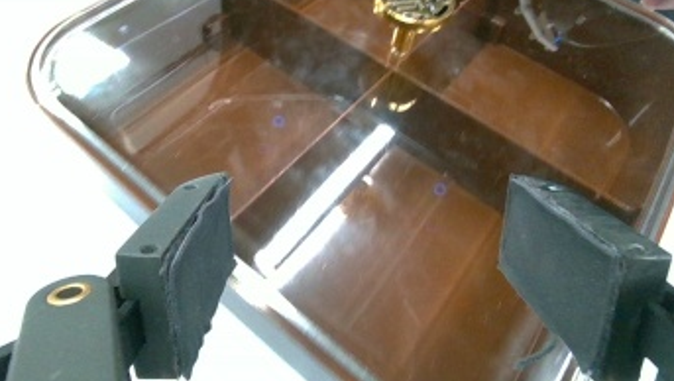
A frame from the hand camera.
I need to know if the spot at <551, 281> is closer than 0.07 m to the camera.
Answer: no
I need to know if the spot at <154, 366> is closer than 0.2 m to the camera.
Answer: yes
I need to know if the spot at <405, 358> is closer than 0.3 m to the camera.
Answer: yes
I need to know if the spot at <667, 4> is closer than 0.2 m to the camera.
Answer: no
